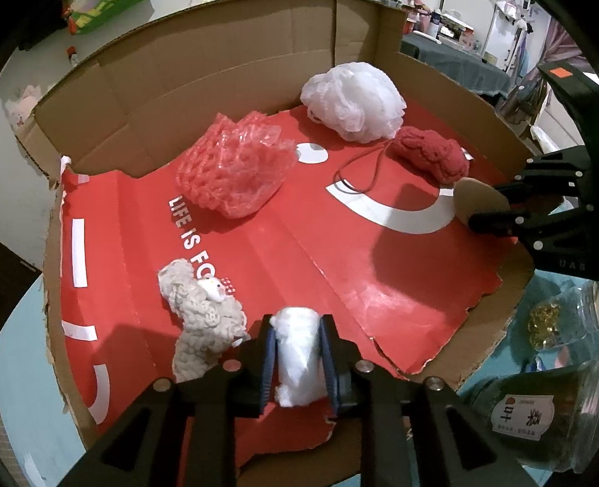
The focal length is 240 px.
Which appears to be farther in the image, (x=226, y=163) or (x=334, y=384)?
(x=226, y=163)

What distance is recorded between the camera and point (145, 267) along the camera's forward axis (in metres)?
0.134

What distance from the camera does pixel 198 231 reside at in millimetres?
156

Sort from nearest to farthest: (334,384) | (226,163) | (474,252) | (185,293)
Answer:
(334,384), (185,293), (226,163), (474,252)

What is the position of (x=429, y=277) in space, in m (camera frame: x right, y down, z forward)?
(0.086, 0.021, 0.138)

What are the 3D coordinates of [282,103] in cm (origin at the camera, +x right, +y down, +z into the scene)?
(-1.8, -14.9, 21.8)

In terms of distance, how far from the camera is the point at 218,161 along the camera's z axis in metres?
0.122

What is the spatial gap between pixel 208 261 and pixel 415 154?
185 millimetres

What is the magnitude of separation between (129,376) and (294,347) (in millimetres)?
93

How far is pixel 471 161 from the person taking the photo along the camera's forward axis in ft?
0.603

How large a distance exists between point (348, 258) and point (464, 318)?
8.6 centimetres

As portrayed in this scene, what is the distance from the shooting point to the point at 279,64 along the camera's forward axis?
17.7cm

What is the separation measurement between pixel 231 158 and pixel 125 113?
0.119 metres

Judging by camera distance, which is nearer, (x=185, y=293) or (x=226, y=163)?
(x=185, y=293)

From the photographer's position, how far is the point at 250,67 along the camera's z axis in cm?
16.6

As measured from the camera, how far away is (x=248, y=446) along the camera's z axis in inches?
3.38

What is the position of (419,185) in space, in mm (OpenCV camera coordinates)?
(102, -51, 178)

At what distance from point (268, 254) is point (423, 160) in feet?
0.494

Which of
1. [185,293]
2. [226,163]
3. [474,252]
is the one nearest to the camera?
[185,293]

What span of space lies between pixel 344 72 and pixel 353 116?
4.7cm

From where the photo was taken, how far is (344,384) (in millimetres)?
67

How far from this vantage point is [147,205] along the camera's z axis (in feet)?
0.551
